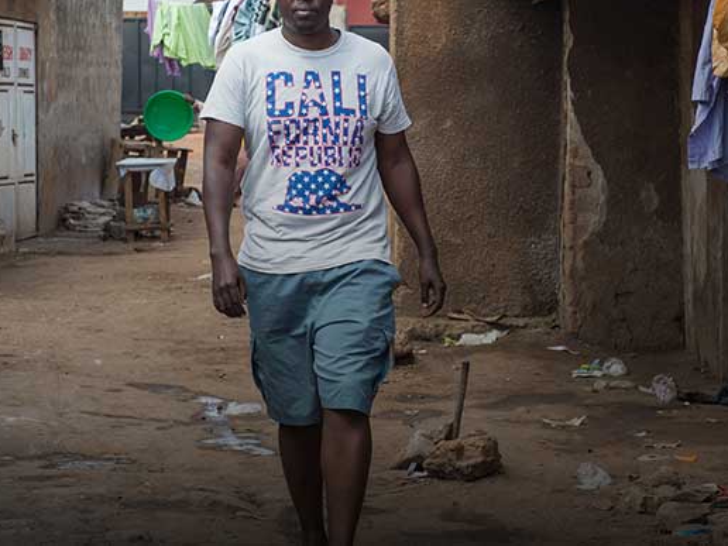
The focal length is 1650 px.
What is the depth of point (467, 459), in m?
6.305
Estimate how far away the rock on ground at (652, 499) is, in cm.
582.0
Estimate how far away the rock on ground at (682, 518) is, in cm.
563.3
